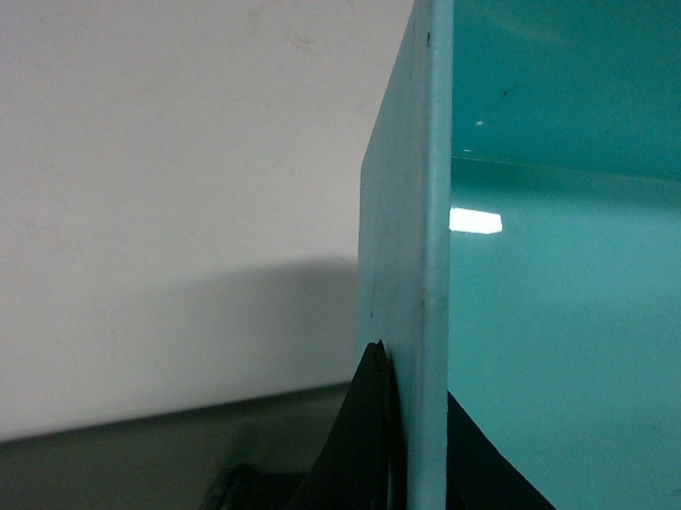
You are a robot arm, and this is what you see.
Is pixel (532, 407) or is the white tabletop at (160, 214) the farther one from the camera?
a: pixel (532, 407) b: the white tabletop at (160, 214)
Answer:
b
how far away is pixel (57, 327) from the camera in this shot
a: 456 millimeters b: 249 millimeters
Answer:
b
Tell me how far it is between pixel (66, 383) and the white tabletop at (160, 214).
a: 186 millimeters b: 517 millimeters c: 310 millimeters d: 111 millimeters
Answer:
d
